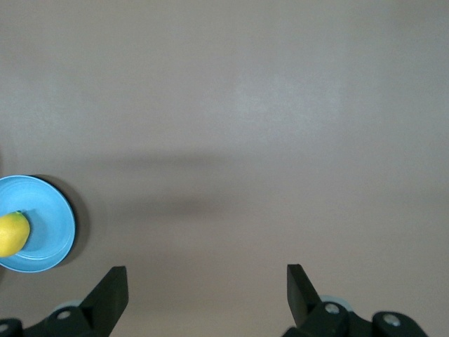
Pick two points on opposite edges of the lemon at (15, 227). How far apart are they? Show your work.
Real size ≈ 7.6 cm
Edges: (15, 212), (15, 253)
Size in pixels = 253 - 212 = 41 px
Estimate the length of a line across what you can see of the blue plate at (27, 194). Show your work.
Real size ≈ 18.6 cm
Edges: (37, 178), (37, 271)
Size in pixels = 271 - 178 = 93 px
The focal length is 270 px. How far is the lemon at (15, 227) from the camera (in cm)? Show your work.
Distance = focal length × real size / size in pixels = 270 × 7.6 / 41 = 50.0 cm
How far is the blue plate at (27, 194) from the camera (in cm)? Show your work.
Distance = focal length × real size / size in pixels = 270 × 18.6 / 93 = 54.0 cm
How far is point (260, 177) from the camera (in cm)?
52.1
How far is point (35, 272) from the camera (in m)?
0.531
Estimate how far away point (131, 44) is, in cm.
49.3
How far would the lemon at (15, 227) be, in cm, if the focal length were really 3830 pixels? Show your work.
Distance = focal length × real size / size in pixels = 3830 × 7.6 / 41 = 710.0 cm
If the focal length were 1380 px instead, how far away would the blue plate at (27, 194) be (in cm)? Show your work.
Distance = focal length × real size / size in pixels = 1380 × 18.6 / 93 = 276.0 cm
